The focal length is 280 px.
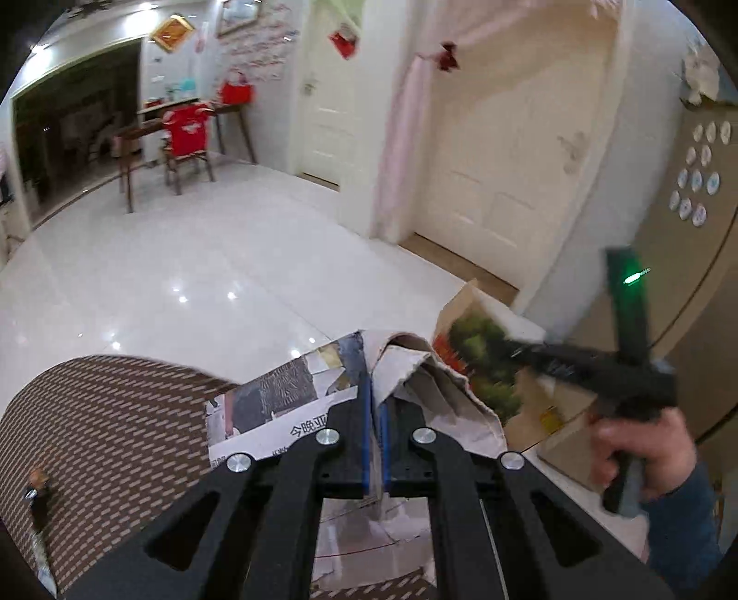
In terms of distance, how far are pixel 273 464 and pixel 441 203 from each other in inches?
74.09

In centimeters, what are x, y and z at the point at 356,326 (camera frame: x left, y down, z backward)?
(6.6, 7.2, -126.1)

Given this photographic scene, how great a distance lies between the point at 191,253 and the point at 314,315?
3.079 ft

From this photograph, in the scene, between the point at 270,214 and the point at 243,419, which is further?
the point at 270,214

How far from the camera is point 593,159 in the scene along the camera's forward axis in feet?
2.800

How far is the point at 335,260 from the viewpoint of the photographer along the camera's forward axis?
1594 mm

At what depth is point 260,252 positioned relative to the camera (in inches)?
61.23

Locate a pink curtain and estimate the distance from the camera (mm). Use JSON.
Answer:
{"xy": [405, 139], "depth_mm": 1303}

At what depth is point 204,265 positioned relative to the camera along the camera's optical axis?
4.625ft

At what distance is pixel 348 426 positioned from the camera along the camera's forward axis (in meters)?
0.082

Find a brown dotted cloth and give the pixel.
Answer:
(105, 425)

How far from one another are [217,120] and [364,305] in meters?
3.198

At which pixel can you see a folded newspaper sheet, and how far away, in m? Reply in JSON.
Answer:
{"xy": [277, 405], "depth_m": 0.111}

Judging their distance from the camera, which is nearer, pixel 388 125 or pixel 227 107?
pixel 388 125

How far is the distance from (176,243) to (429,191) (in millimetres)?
1711

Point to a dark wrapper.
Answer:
(36, 489)

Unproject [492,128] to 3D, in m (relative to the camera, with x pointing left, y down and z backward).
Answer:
(-0.683, -1.024, -1.264)

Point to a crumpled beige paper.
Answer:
(442,393)

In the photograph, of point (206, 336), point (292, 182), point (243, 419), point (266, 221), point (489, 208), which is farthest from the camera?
point (292, 182)

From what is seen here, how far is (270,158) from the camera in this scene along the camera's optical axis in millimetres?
2543

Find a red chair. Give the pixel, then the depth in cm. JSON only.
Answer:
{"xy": [187, 134], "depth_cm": 174.2}

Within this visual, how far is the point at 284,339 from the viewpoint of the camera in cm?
114.5

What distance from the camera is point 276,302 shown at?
129.1cm
